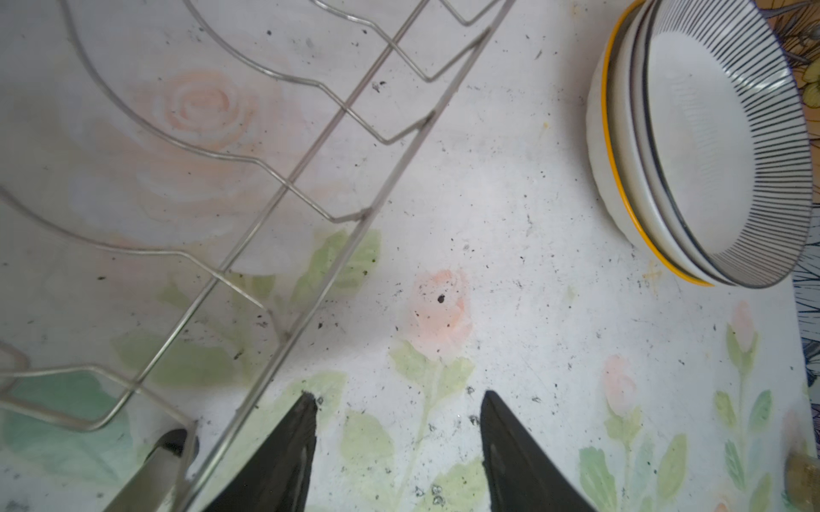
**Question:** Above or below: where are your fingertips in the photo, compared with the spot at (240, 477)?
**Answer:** above

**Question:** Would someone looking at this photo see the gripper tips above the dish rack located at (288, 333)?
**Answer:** no

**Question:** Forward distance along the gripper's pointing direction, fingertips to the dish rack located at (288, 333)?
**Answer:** 4.5 centimeters

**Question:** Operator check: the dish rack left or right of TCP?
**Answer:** left

